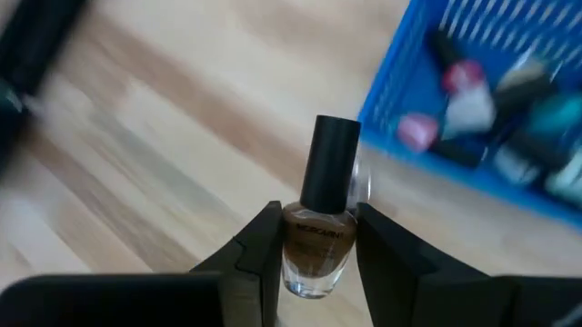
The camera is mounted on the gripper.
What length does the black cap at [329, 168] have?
Approximately 3.0 cm.

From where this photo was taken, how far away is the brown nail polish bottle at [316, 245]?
Approximately 9.2 cm.

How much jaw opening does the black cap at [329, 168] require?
Approximately 1.5 cm.

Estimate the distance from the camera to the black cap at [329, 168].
Approximately 9.3 cm.

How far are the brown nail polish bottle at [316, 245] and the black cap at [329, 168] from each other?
Approximately 2.4 cm.

